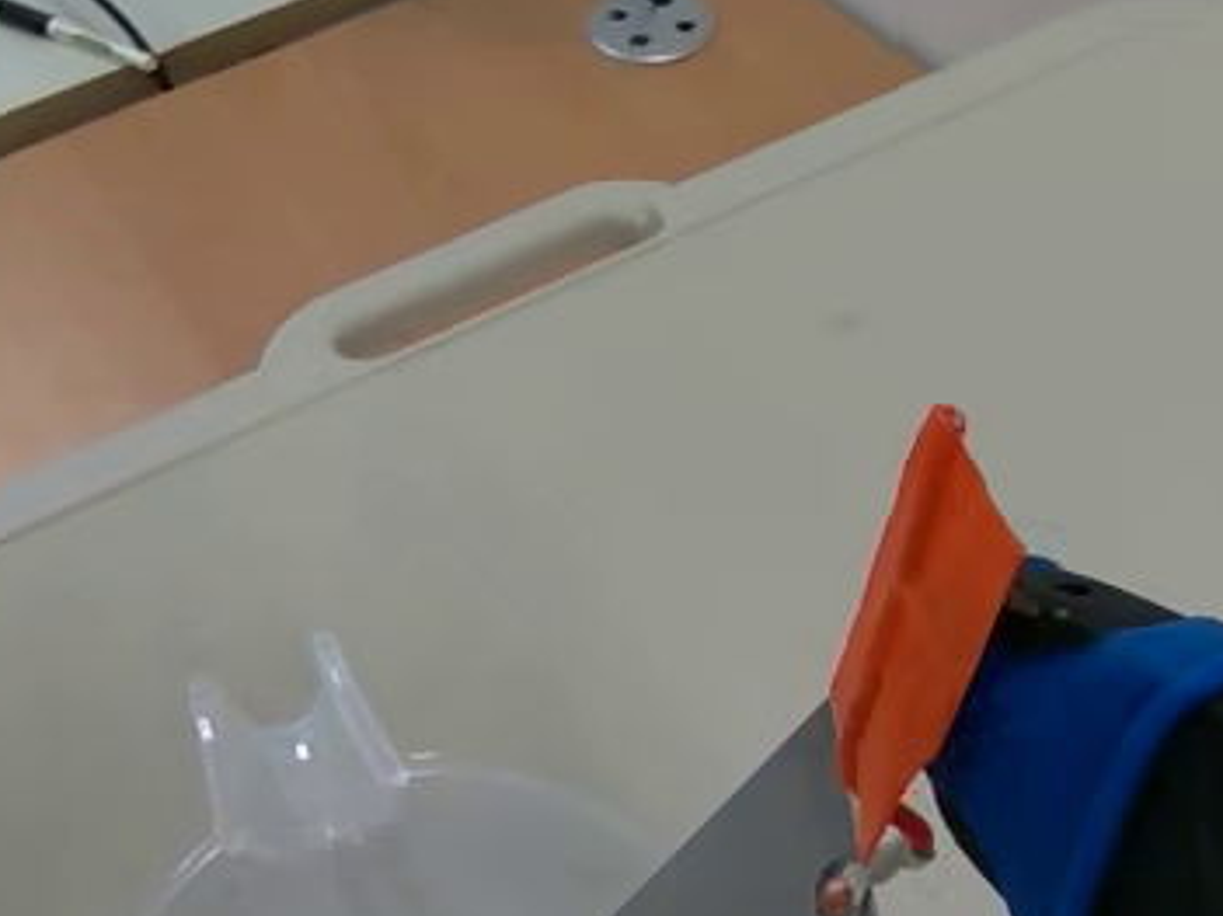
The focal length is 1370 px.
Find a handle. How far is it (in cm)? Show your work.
Pixel: (587, 224)
Edges: (263, 367), (666, 195)
Apparent span = sqrt((666 - 263)^2 + (367 - 195)^2) = 438 px
Physical span ≈ 13.2 cm
Distance = focal length * physical span / apparent span = 1370 * 13.2 / 438 = 41.3 cm
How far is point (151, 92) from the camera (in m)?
0.845
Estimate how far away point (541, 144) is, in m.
0.771
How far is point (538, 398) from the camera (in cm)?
36.4
